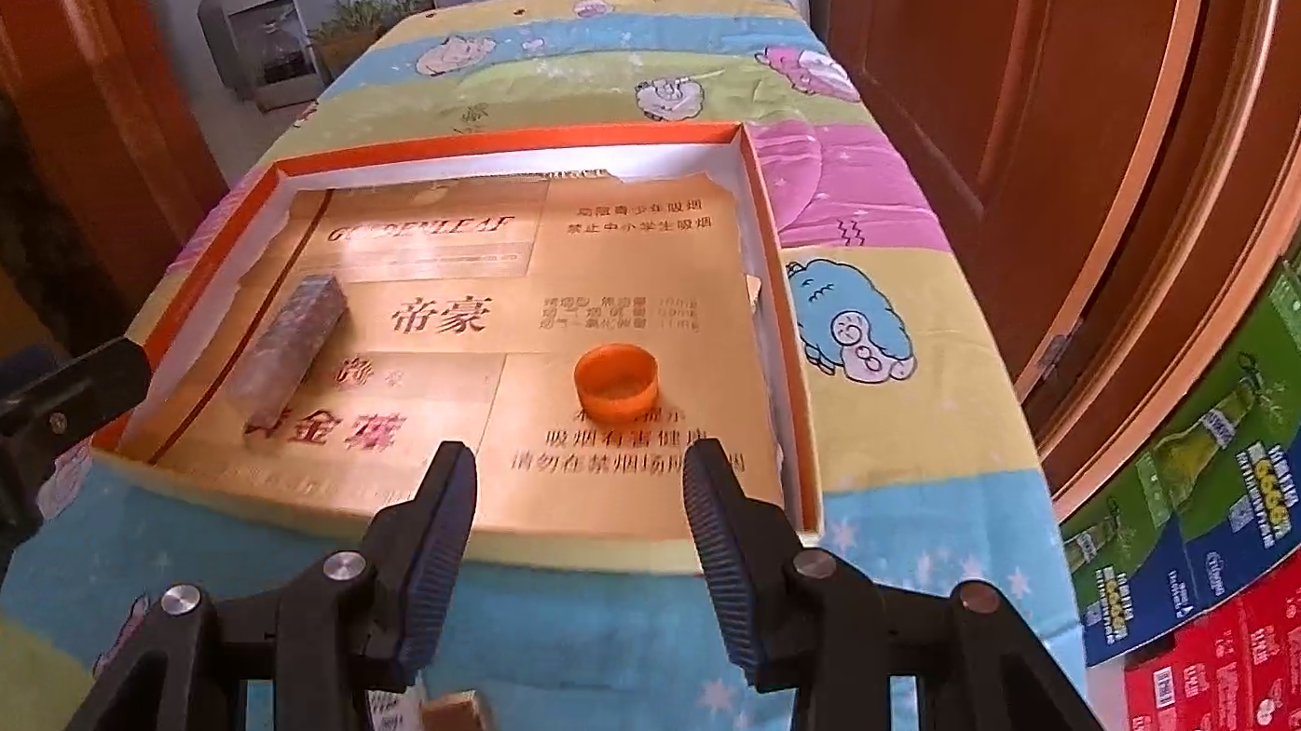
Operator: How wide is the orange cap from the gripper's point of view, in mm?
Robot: 30mm
